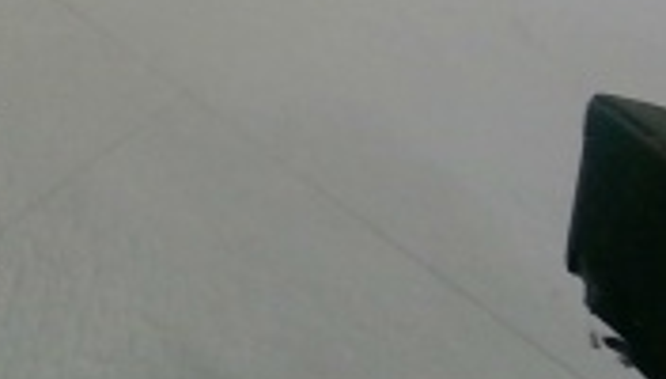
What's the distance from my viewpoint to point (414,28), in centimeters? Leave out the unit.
22.3
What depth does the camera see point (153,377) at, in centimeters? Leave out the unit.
15.0
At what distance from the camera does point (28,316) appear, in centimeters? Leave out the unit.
15.1
